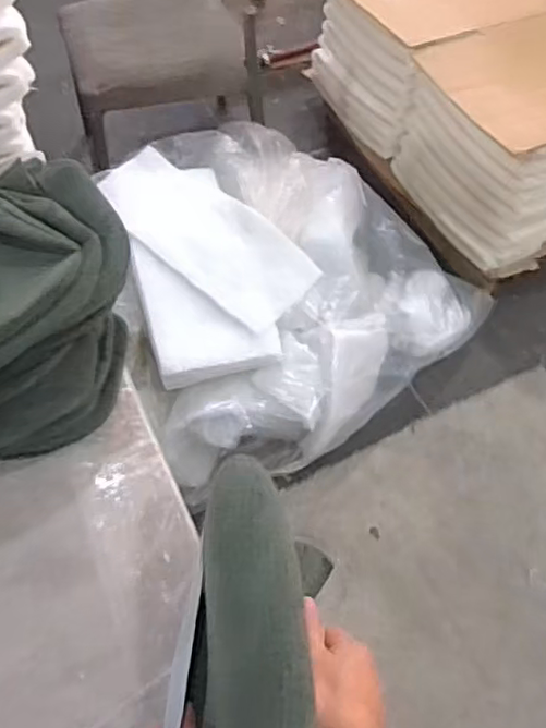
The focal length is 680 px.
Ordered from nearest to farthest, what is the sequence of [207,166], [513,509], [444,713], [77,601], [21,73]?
[77,601], [21,73], [444,713], [513,509], [207,166]

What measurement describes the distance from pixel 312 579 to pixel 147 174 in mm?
1206

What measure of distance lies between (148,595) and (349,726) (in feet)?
0.843

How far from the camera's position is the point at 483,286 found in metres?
1.894

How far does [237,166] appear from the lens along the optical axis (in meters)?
1.660

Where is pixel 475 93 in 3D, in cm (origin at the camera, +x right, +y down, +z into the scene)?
(51.4, -69.7, 166.9)

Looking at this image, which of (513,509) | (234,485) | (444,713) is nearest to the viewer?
(234,485)

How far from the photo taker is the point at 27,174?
0.790 m

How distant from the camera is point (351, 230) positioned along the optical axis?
1.738m

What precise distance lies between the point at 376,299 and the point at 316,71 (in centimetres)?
95.7

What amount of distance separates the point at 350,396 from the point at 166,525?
2.900 feet

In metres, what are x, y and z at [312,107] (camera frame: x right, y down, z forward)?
(0.137, -0.918, 2.318)

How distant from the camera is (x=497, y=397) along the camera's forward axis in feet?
5.627

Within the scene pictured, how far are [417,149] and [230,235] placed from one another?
0.646m

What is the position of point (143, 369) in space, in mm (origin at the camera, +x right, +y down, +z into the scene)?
(-291, 3, 1518)

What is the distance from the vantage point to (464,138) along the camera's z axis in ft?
5.471

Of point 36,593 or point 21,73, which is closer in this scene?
point 36,593

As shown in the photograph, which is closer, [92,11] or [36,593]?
[36,593]

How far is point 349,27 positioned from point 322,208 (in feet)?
2.075

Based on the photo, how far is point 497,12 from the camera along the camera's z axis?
174.8 cm

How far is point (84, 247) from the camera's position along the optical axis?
0.745 meters

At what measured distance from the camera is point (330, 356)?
4.992 feet

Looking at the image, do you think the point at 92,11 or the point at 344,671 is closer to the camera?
the point at 344,671
